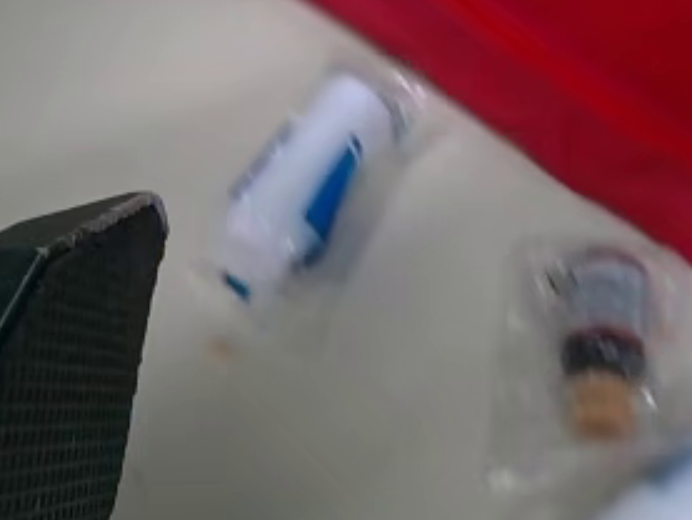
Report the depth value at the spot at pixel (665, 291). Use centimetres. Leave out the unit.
34
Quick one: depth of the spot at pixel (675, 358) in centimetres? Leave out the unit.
33
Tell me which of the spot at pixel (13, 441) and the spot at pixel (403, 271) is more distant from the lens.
spot at pixel (403, 271)
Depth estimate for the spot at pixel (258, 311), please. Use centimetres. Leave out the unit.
32
